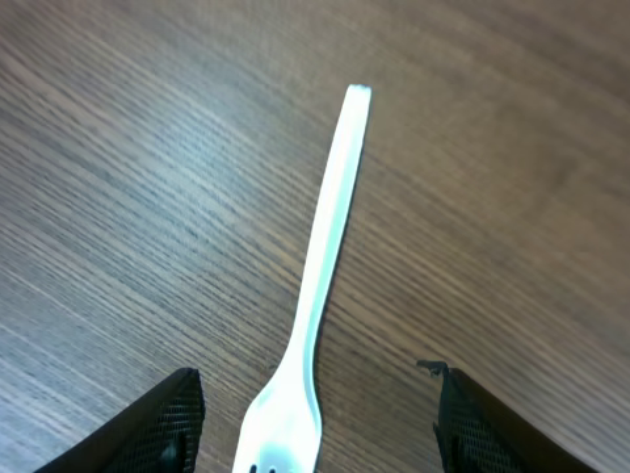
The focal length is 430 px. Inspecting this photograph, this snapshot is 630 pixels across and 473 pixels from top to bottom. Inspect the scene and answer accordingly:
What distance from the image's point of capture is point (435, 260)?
153mm

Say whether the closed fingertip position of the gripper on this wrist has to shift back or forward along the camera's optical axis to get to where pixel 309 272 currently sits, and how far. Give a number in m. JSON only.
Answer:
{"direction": "forward", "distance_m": 0.056}

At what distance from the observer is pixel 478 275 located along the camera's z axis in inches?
6.01

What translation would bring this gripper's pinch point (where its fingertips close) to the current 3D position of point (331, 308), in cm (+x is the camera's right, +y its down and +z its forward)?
(0.5, -0.9, 5.5)

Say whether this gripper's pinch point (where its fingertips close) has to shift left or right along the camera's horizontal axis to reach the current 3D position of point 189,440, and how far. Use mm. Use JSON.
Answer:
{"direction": "left", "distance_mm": 27}

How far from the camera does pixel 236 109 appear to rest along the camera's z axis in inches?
6.30

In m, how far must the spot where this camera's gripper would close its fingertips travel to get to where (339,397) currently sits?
0.056

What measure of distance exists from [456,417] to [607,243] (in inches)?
4.44

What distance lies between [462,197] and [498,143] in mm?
26

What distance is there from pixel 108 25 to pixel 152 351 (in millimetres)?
124

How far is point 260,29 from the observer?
164 mm

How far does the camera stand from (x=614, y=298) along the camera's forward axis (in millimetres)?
152

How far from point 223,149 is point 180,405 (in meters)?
0.099

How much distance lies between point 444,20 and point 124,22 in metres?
0.124

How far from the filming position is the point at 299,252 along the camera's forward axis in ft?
0.501

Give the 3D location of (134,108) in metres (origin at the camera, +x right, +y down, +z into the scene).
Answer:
(-0.067, -0.048, 0.160)

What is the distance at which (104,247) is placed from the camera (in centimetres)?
15.2

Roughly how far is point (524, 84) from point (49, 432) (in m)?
0.213

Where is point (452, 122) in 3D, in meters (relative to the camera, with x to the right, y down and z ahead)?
(0.052, -0.043, 0.160)

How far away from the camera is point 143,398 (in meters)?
0.077

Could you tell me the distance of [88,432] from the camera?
144 millimetres

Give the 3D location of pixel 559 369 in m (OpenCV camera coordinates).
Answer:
(0.087, 0.047, 0.148)
